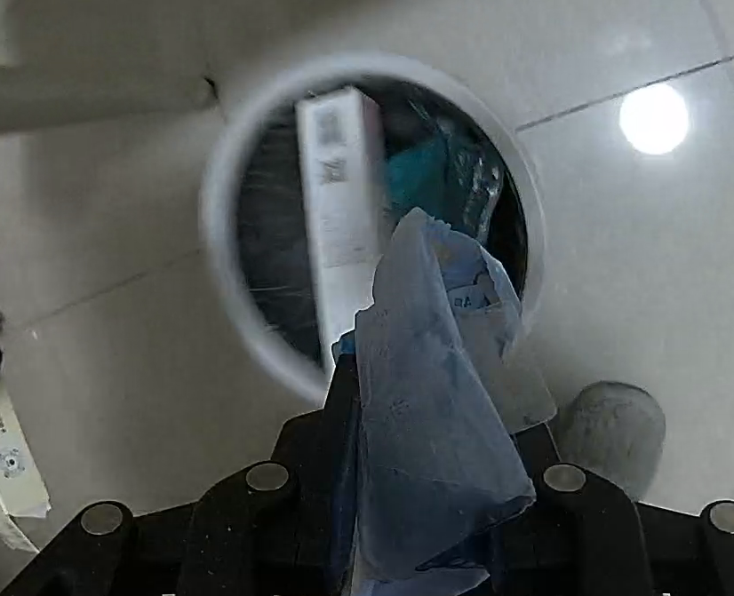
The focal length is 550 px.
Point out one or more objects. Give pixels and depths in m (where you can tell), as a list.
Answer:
- white carton [341, 198]
- crumpled blue wrapper [432, 429]: 0.086 m

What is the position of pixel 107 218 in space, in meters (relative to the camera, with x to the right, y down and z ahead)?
(-0.406, -0.113, 0.784)

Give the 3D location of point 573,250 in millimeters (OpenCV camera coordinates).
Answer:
(217, -48, 548)

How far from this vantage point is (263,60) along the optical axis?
618 millimetres

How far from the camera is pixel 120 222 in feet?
2.541

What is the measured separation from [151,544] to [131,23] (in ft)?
2.636

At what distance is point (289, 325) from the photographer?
1.430ft

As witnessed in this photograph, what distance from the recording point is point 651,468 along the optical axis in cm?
55.2

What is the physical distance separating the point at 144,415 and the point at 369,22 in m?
0.708

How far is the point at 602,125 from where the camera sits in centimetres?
50.2

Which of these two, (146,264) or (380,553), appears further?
(146,264)

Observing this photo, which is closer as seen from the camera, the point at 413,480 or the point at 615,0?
the point at 413,480

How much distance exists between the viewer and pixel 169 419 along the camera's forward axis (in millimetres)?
847

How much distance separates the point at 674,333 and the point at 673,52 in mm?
301

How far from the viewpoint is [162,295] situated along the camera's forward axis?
30.58 inches

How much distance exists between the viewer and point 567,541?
0.232ft

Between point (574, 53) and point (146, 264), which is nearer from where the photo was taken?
point (574, 53)

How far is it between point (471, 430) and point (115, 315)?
0.861 meters
